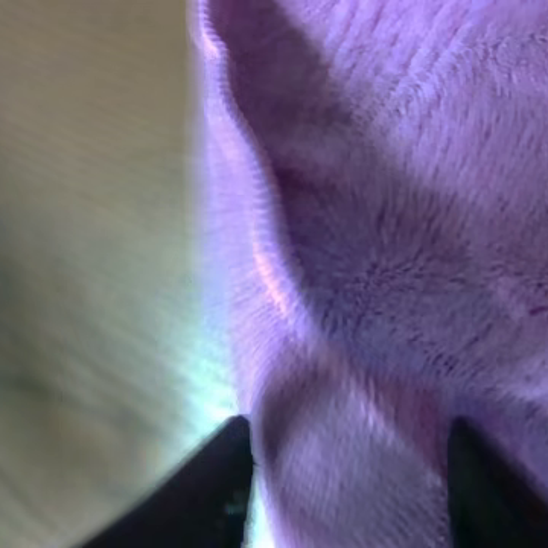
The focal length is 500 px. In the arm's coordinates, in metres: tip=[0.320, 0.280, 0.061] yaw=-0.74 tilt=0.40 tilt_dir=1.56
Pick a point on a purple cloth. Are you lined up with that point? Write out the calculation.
Purple cloth: pixel (477, 261)
Going straight down, the gripper lands at: (393, 371)
Error right in the image ≈ 0.022 m
Error up in the image ≈ 0.032 m
Image right, in the arm's axes = (cos(yaw), sin(yaw)) = (cos(-0.74), sin(-0.74)) = (0.738, -0.674)
Image up, in the arm's axes = (-sin(yaw), cos(yaw)) = (0.674, 0.738)
Move = error right * image right + error up * image up = 0.022 * (0.738, -0.674) + 0.032 * (0.674, 0.738) = (0.038, 0.009) m
New position = tip + move = (0.320, 0.280) + (0.038, 0.009) = (0.358, 0.289) m
Length of the move = sqrt(0.038^2 + 0.009^2) = 0.039 m
Lined up (within 0.02 m)? 0.039 >= 0.02, so no
